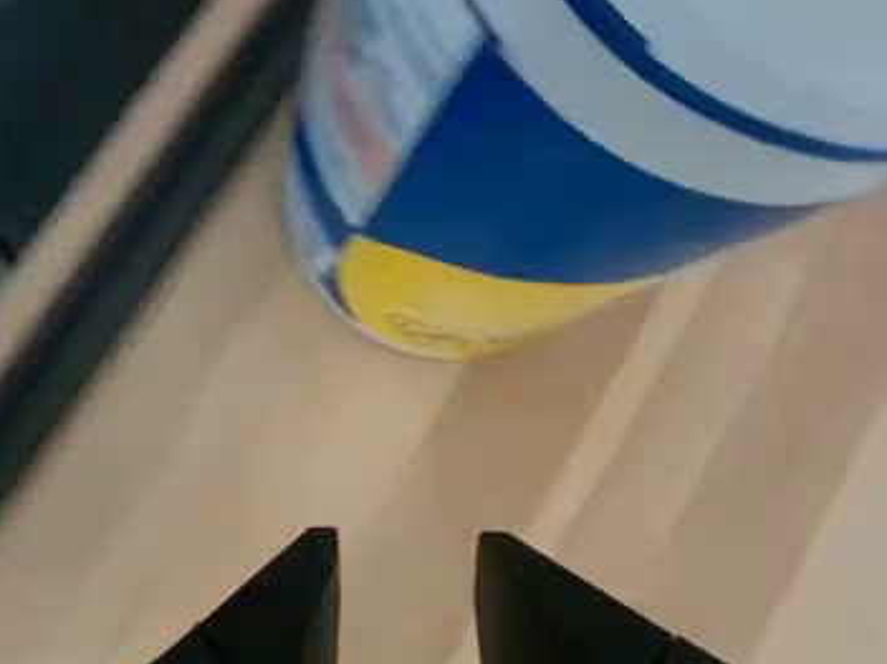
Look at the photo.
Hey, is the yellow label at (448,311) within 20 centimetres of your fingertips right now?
yep
